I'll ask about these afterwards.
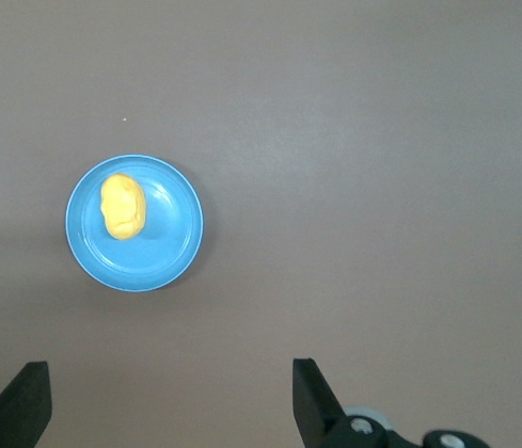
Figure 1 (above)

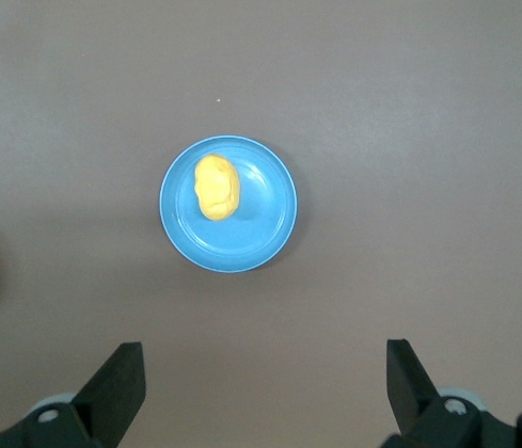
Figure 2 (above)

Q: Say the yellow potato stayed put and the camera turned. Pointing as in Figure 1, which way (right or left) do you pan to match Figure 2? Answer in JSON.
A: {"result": "left"}
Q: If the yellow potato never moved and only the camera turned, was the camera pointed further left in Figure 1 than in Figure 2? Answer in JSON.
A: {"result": "no"}
